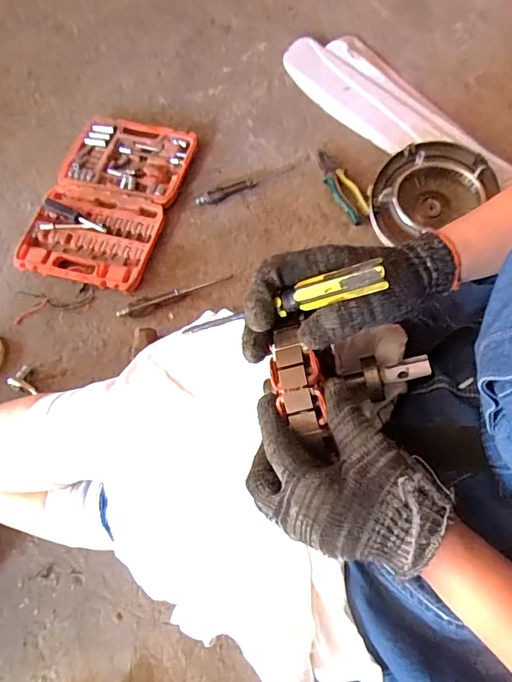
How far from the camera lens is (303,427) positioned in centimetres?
31.8

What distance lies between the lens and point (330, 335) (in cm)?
31.5

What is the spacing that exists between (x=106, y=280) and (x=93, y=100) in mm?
463

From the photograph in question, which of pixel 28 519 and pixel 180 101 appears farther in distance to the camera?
pixel 180 101

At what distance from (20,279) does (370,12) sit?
3.294 ft

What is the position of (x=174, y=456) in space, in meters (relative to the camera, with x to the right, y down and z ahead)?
(-0.080, 0.114, 0.464)

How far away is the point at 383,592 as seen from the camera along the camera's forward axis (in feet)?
1.145

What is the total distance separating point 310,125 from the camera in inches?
38.40

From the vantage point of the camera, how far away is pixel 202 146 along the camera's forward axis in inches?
37.52

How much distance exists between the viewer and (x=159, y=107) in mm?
1003

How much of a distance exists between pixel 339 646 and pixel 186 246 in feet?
2.273

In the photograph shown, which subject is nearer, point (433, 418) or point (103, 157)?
point (433, 418)

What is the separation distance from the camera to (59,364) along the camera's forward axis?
0.809 metres

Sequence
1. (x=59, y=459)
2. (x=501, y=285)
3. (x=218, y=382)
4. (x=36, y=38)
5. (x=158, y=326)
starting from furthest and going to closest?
(x=36, y=38) > (x=158, y=326) > (x=59, y=459) > (x=218, y=382) > (x=501, y=285)

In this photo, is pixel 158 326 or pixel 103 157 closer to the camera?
pixel 158 326

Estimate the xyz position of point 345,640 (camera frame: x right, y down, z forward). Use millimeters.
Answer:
(67, 225, 350)

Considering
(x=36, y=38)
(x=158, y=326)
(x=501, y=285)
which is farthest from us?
(x=36, y=38)

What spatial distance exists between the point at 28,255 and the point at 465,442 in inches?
31.80

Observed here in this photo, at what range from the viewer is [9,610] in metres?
0.669

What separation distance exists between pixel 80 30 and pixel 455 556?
126.8 cm

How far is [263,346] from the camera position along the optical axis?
338 millimetres

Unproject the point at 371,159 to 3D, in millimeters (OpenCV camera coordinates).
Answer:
(227, -358, 911)

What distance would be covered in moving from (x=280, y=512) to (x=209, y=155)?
818 millimetres
